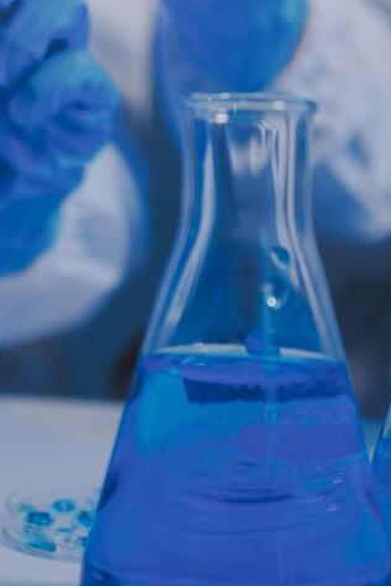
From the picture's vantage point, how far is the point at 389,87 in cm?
134

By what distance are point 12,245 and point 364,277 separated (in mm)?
483

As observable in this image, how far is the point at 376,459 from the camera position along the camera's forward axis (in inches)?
23.2

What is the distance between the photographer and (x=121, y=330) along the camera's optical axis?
4.99ft

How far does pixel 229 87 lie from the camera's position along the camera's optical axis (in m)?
1.23

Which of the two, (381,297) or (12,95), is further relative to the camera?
(381,297)

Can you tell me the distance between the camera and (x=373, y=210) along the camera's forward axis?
1359 millimetres

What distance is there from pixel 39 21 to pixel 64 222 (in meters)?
0.39

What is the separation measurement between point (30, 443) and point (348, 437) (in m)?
0.49

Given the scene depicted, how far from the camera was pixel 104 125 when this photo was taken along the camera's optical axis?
38.5 inches

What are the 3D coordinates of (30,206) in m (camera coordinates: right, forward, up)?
(-0.14, 1.10, 0.07)

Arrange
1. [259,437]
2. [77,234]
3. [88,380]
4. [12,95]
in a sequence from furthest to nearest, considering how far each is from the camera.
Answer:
[88,380] → [77,234] → [12,95] → [259,437]

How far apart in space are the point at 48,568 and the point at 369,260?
2.88ft

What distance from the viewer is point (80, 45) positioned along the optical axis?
938 mm

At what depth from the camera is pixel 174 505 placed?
19.2 inches

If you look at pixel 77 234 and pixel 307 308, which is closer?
pixel 307 308

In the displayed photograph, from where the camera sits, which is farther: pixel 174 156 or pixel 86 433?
pixel 174 156

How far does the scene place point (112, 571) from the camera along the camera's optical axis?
0.49 metres

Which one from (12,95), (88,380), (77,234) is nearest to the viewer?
(12,95)

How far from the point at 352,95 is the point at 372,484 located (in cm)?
78

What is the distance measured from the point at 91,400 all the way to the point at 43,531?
83 centimetres

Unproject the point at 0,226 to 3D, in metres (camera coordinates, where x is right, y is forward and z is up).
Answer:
(-0.17, 1.11, 0.06)

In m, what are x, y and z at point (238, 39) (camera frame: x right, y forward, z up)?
(0.04, 1.16, 0.23)
